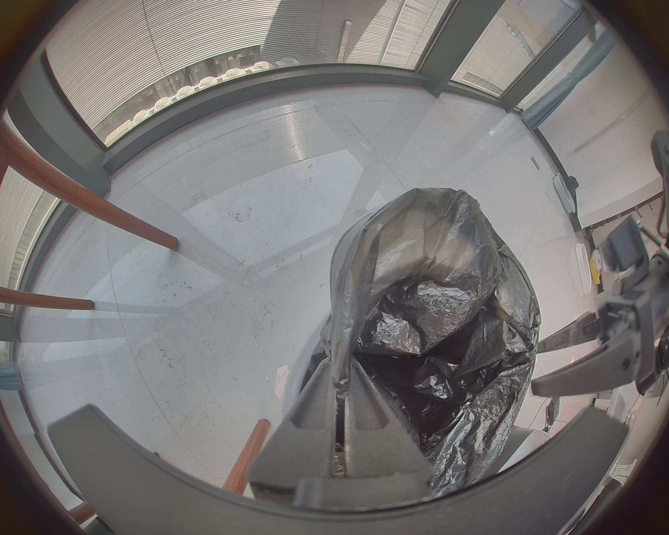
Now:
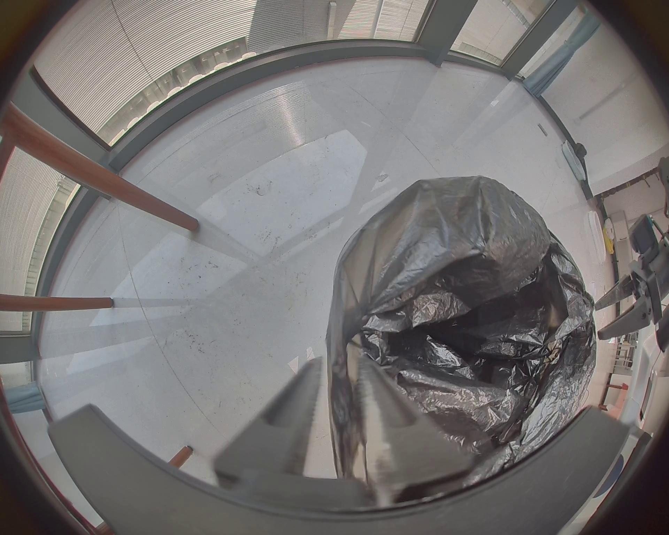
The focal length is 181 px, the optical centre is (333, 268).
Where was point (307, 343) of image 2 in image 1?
[270, 371]
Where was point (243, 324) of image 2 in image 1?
[211, 346]
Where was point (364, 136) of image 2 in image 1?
[348, 168]
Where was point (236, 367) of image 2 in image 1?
[202, 385]
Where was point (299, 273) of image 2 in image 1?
[268, 303]
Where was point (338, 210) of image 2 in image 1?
[312, 244]
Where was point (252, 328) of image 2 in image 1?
[219, 351]
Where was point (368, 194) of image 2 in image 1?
[344, 228]
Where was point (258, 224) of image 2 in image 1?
[233, 250]
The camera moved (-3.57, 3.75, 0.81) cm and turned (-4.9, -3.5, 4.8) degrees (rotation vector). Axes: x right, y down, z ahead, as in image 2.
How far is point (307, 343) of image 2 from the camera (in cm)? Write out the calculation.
Match in image 1: (270, 371)
Lens distortion: too large to triangulate
Estimated depth ~ 31.9 cm
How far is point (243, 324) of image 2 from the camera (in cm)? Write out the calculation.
Match in image 1: (211, 346)
Lens distortion: too large to triangulate
Estimated depth ~ 31.0 cm
